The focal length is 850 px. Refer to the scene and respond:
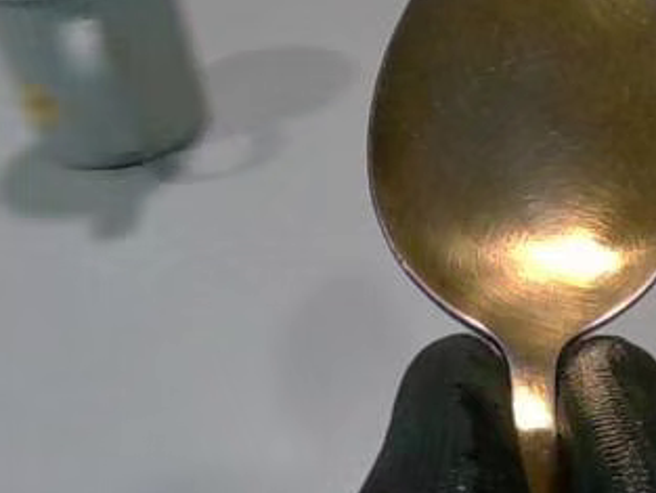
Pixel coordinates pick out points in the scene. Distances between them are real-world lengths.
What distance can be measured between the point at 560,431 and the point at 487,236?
32mm

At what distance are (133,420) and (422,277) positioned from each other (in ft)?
0.556

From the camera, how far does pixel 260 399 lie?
255mm

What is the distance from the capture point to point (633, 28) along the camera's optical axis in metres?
0.113

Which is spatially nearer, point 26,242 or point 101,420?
point 101,420

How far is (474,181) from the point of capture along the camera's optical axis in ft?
0.370

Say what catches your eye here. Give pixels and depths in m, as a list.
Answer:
- gold spoon (535,129): 0.113 m

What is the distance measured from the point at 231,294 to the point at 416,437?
0.228 m

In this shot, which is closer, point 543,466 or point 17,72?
point 543,466

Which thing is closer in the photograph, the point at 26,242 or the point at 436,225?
the point at 436,225

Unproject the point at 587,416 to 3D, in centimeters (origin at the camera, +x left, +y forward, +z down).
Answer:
(-2.5, 7.9, 1.7)

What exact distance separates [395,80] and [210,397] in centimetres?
16.4

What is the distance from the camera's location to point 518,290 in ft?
0.354

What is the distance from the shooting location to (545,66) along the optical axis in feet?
0.375

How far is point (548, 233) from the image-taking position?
0.359 feet

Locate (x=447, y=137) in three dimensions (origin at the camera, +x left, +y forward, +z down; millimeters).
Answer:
(-16, 115, -15)

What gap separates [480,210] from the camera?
0.112m

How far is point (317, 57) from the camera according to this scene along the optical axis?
1.459 feet
